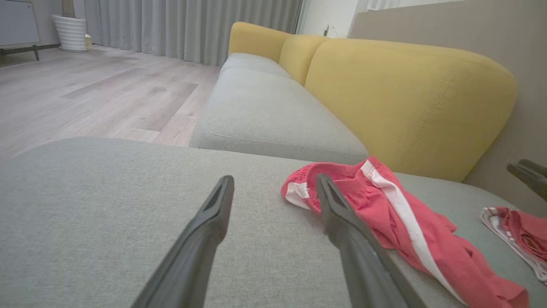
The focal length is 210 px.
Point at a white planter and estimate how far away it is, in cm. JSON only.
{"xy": [71, 26], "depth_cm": 221.1}
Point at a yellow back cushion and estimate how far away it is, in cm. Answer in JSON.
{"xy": [420, 97], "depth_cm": 56.7}
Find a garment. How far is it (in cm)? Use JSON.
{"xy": [413, 230], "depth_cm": 23.3}
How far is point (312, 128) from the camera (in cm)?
65.6
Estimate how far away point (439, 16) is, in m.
0.87
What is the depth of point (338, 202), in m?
0.09
